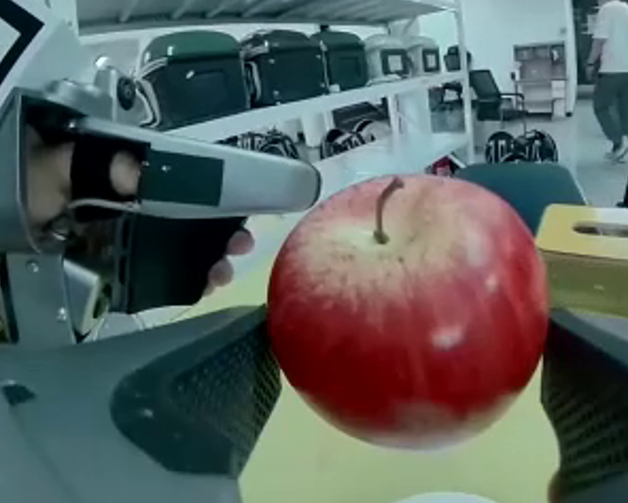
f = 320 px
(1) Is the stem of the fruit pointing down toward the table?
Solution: No, it points upward.
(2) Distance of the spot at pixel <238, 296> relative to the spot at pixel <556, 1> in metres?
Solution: 5.58 meters.
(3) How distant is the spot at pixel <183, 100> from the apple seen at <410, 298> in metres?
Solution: 0.85 meters.
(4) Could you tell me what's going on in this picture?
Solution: A gripper's two dark textured jaws are on either side of a piece of fruit above a yellowish surface, with a hand holding part of the device and shelves of dark cases in the room behind.
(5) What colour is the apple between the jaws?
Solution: It is mostly red, with a pale yellowish patch around the stem.
